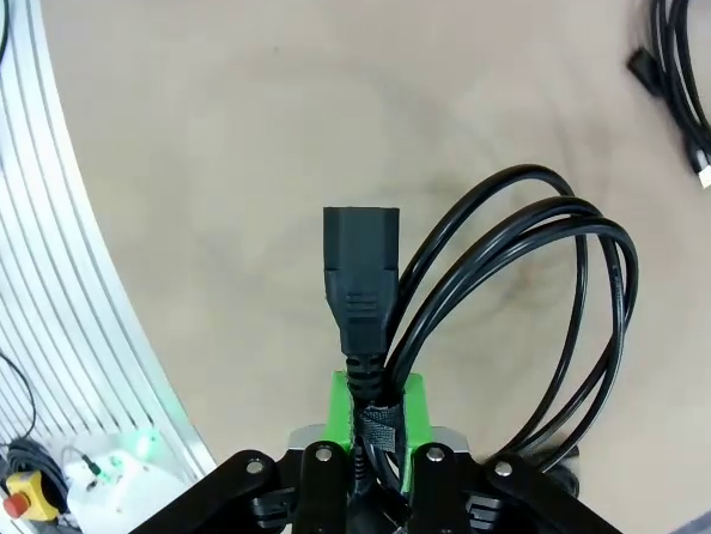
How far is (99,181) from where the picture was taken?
231 millimetres

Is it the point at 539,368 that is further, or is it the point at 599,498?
the point at 599,498

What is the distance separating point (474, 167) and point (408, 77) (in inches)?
2.42

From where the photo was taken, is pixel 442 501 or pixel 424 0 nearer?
pixel 442 501

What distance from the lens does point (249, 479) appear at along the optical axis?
89 millimetres

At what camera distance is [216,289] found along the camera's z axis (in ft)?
0.85

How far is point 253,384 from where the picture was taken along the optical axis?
28.3 centimetres

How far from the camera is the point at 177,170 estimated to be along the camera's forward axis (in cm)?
23.1

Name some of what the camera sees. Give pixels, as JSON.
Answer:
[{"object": "black coiled power cable", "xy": [579, 286]}]

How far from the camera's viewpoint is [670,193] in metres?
0.23

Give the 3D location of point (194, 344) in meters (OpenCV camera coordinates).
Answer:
(-0.107, 0.051, 0.272)

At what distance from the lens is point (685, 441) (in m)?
0.32

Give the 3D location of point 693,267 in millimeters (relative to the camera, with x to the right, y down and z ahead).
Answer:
(254, -2, 254)

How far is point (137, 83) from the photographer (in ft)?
0.69

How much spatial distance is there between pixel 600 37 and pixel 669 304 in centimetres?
19.9

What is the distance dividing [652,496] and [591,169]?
0.39 meters

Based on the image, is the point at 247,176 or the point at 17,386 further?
the point at 17,386

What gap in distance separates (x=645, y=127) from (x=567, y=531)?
0.25 metres
